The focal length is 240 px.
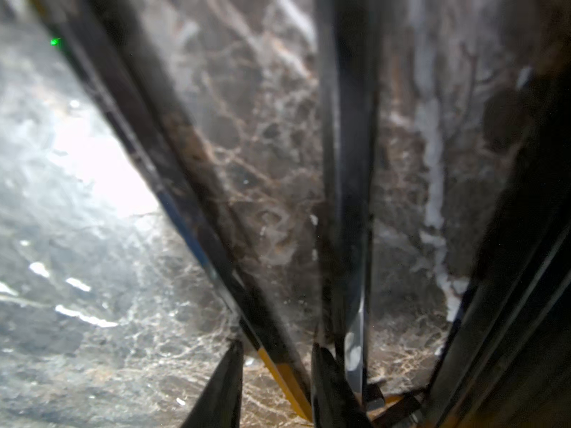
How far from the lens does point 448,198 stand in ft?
0.227

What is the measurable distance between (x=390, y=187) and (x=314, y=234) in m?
0.023

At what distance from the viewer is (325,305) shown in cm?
8.4

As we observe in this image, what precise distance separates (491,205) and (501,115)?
26mm

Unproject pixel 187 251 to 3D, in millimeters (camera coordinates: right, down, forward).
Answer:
(-27, 10, 65)

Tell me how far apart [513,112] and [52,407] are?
0.603ft

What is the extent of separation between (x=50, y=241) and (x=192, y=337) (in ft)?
0.167

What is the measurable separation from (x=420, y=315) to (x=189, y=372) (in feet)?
0.312

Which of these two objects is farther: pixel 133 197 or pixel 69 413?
pixel 69 413

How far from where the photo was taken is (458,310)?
3.93 inches

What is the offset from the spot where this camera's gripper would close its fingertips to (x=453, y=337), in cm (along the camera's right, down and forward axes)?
(7.9, -0.1, 1.5)

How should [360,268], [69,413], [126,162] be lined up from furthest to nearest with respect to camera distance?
1. [69,413]
2. [360,268]
3. [126,162]

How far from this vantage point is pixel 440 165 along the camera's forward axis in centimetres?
6.4

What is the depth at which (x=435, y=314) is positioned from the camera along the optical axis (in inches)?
3.89

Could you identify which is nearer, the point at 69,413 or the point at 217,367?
the point at 217,367

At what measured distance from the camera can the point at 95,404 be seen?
0.320 feet

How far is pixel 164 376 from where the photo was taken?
0.094 meters

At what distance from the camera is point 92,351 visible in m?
0.081

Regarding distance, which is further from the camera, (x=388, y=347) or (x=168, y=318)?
(x=388, y=347)

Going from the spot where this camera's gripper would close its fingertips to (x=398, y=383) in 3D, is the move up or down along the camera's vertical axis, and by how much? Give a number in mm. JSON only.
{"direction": "down", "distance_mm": 30}

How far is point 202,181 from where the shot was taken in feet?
0.184

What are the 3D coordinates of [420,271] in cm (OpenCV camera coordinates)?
(4.5, 1.8, 8.3)

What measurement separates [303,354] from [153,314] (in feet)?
0.194

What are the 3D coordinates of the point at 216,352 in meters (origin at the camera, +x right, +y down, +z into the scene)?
(-0.027, 0.050, 0.090)

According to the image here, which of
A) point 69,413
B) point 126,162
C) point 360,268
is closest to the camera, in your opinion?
point 126,162

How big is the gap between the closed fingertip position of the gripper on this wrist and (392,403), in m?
0.090

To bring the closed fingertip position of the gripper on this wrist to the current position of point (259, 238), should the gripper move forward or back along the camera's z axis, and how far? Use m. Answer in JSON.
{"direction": "back", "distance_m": 0.028}
